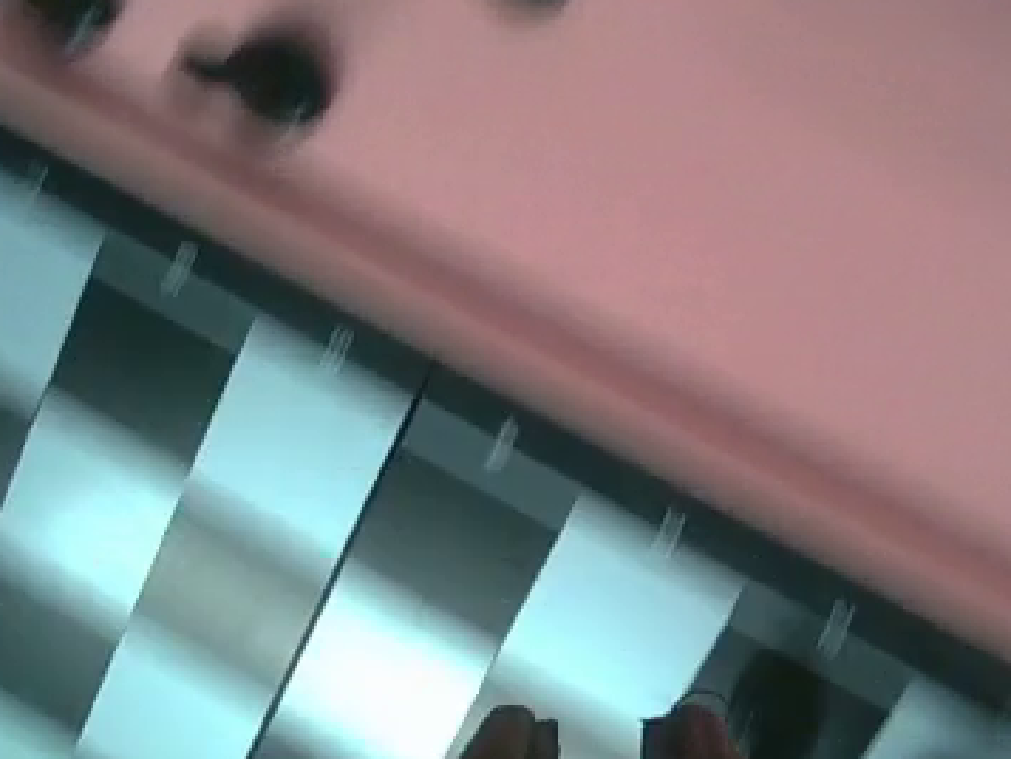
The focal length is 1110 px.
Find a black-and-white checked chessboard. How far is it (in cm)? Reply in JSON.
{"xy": [117, 581], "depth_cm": 20.8}
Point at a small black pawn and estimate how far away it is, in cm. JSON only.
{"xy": [281, 77], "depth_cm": 18.8}
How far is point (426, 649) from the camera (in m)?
0.198
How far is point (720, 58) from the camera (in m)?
0.183
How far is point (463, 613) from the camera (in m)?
0.196
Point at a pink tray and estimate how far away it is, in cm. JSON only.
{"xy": [984, 179], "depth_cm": 17.9}
